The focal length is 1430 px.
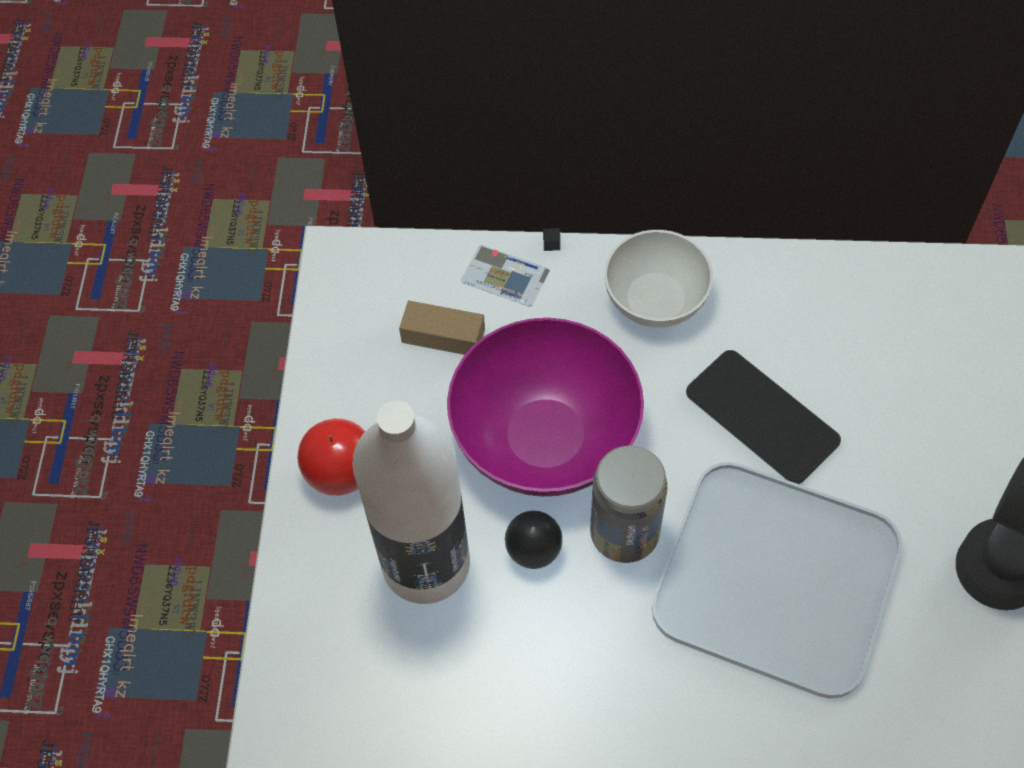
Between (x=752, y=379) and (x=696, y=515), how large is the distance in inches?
6.54

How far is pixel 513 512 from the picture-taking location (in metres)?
1.44

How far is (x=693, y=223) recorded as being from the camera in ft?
7.12

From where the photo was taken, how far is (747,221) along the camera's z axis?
84.96 inches

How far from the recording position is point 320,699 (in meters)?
1.35

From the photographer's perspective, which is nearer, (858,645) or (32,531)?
(858,645)

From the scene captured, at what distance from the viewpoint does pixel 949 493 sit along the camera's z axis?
4.711 feet

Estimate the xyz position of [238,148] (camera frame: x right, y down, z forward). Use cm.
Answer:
(-49.0, -42.2, 255.4)

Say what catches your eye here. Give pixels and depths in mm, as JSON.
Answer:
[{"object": "bottle", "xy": [413, 504], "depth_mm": 1189}, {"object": "bowl", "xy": [544, 405], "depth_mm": 1491}]

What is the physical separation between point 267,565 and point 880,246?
0.75m

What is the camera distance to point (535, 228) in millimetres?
2202

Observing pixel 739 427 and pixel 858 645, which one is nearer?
pixel 858 645

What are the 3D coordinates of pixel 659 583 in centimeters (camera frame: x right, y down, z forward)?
(14.3, 19.4, 138.6)

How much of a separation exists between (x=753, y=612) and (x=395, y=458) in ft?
1.39

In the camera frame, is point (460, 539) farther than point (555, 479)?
No

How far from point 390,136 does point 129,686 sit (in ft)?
2.90

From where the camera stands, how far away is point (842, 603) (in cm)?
138.0

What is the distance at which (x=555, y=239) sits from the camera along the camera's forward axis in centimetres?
157.4
